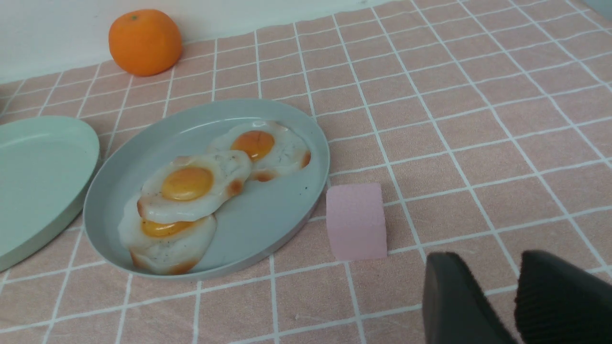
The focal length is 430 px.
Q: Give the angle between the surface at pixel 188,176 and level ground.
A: About 8 deg
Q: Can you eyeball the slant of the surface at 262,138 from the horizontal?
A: About 6 deg
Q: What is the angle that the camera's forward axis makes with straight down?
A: About 47 deg
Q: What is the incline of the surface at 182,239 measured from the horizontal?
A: About 2 deg
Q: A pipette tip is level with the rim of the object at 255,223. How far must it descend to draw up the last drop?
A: About 16 mm
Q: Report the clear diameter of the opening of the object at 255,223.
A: About 173 mm
